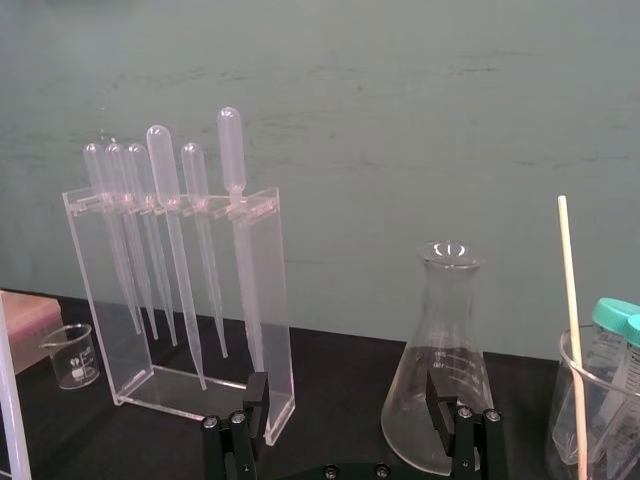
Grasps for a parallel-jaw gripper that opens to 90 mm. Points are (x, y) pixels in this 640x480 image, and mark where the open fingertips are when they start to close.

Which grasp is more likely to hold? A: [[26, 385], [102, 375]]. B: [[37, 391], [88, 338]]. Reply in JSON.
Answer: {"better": "B", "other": "slips"}

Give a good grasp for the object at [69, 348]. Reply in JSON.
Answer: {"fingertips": [[36, 375], [109, 349]]}

